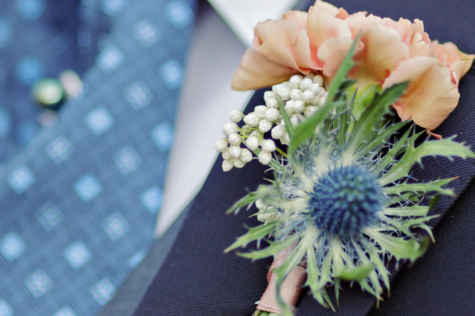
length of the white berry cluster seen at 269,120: 3 cm.
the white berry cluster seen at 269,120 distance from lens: 17 cm.
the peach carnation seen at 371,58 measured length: 5 cm.
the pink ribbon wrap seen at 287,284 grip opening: 1 cm.
